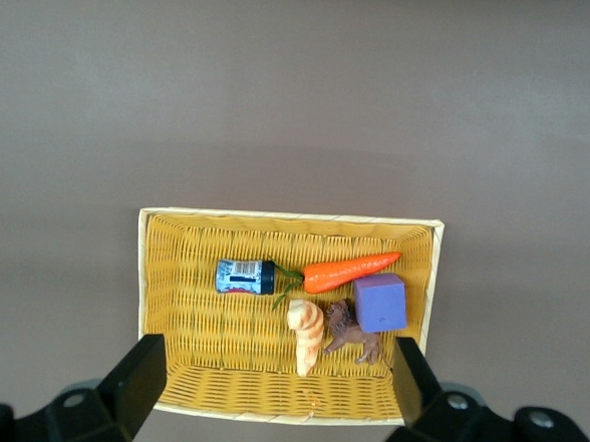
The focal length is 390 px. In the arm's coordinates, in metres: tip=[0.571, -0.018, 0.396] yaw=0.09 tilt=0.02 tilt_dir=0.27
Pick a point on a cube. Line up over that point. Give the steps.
Cube: pixel (379, 293)
Spot straight below the gripper: (294, 221)
Error right in the picture ≈ 0.111 m
Error up in the picture ≈ -0.097 m
Picture right, in the arm's axes = (cos(yaw), sin(yaw)) = (cos(0.09), sin(0.09)) = (0.996, 0.090)
Picture up, in the arm's axes = (-sin(yaw), cos(yaw)) = (-0.090, 0.996)
Move = error right × picture right + error up × picture up = 0.111 × (0.996, 0.090) + (-0.097) × (-0.090, 0.996) = (0.119, -0.087) m
Goal = tip + move = (0.571, -0.018) + (0.119, -0.087) = (0.690, -0.105) m
Distance to move = √(0.119² + (-0.087)²) = 0.147 m
Lined up before moving (within 0.02 m)? 0.147 ≥ 0.02, so no
